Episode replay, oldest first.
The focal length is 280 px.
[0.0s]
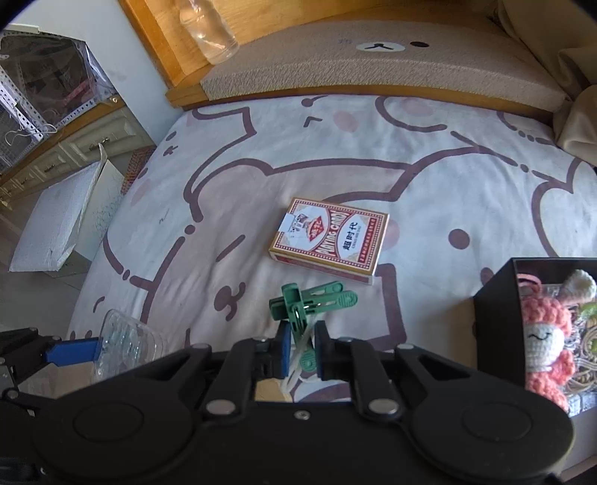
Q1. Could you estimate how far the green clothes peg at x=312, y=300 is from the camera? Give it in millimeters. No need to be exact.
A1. 143 millimeters

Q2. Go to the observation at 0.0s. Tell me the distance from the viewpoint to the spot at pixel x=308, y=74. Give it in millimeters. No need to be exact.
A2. 318 millimeters

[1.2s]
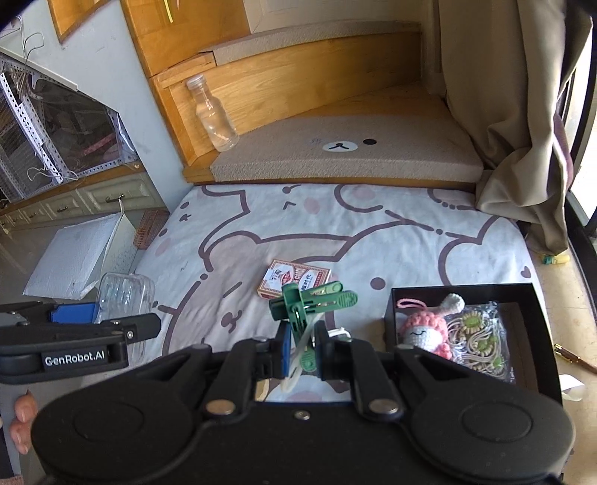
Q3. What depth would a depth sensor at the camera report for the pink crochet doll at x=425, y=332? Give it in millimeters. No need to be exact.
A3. 268 millimeters

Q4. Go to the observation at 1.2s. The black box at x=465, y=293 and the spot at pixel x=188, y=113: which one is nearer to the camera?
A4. The black box at x=465, y=293

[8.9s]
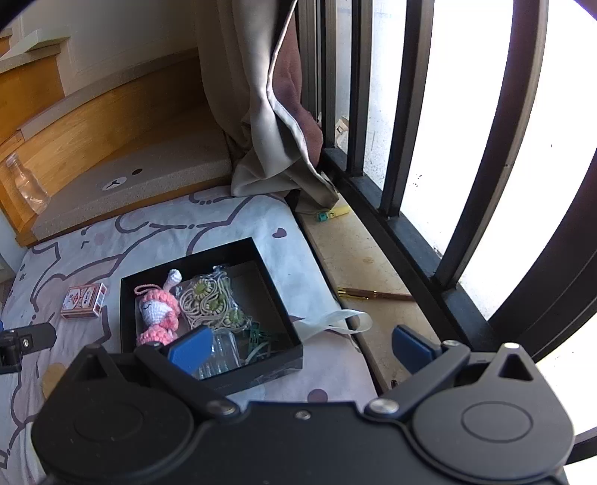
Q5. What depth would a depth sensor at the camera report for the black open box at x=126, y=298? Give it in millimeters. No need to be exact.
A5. 310 millimeters

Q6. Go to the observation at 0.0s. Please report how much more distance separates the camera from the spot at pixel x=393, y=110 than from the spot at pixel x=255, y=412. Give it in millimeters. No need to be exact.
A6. 257 millimeters

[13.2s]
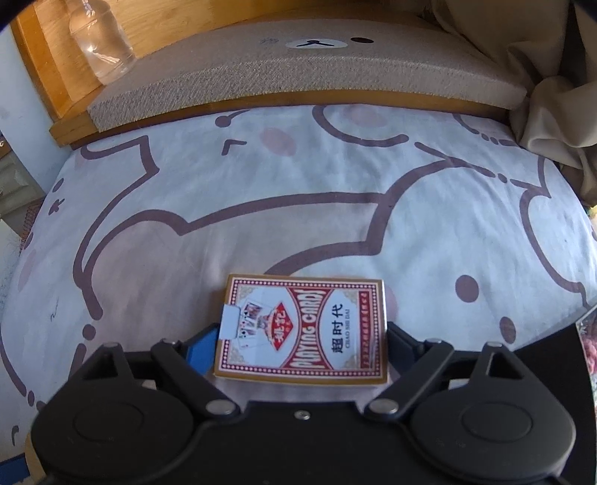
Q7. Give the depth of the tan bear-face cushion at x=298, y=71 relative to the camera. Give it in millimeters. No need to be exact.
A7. 231 millimeters

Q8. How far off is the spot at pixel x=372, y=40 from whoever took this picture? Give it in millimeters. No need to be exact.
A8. 254 millimeters

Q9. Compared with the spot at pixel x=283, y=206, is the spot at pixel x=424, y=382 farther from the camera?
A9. No

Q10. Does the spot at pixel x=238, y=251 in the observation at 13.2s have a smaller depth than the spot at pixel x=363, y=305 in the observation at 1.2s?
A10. Yes

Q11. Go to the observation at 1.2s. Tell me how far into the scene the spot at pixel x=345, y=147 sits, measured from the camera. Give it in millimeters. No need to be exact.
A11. 503 millimeters

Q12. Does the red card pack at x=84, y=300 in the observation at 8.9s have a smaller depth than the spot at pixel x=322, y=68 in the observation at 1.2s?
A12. Yes

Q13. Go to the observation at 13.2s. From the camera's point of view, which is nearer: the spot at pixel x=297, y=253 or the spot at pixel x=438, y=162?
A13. The spot at pixel x=297, y=253

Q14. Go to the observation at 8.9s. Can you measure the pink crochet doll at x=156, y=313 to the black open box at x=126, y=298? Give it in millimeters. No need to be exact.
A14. 54 millimeters

